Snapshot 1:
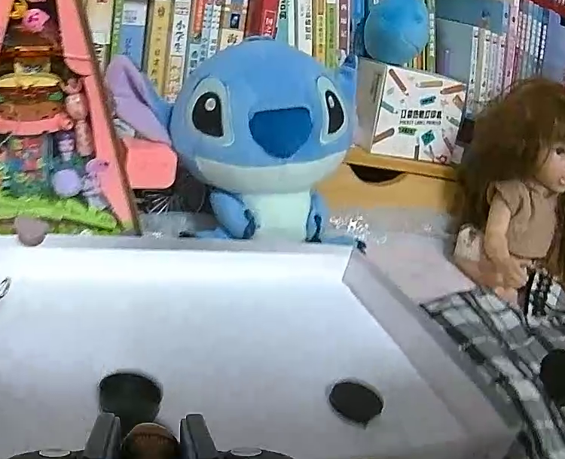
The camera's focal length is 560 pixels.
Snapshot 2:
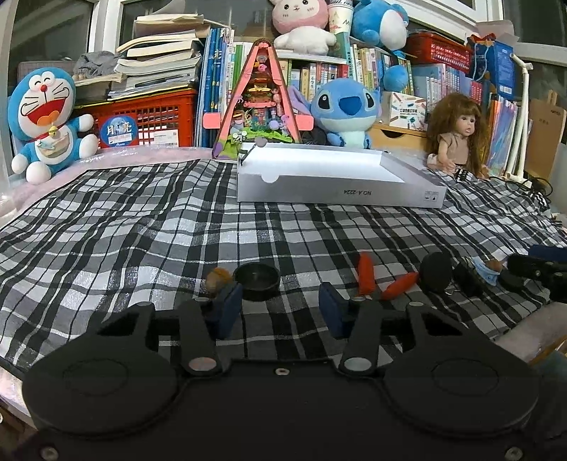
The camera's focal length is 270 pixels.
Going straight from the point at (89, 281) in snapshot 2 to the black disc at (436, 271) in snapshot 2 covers 27.1 centimeters.
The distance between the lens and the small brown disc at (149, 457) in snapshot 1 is 13.3 centimeters.
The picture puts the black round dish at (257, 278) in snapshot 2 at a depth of 18.1 centimeters.
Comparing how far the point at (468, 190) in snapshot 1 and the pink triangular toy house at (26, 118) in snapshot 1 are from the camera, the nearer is the pink triangular toy house at (26, 118) in snapshot 1.
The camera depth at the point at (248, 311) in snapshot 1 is 38.4 centimeters.
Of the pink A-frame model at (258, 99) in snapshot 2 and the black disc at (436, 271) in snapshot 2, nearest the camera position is the black disc.
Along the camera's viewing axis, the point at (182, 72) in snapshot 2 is 46.8 centimeters out.
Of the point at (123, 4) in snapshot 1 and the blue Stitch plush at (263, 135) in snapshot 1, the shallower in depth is the blue Stitch plush at (263, 135) in snapshot 1.
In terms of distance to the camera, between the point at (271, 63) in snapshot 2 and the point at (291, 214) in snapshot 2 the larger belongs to the point at (271, 63) in snapshot 2.
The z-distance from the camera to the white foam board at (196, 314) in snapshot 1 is 36.4 centimeters.
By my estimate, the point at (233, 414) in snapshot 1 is 28.9 centimeters from the camera.
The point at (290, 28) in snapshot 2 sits 57.8 centimeters from the camera.
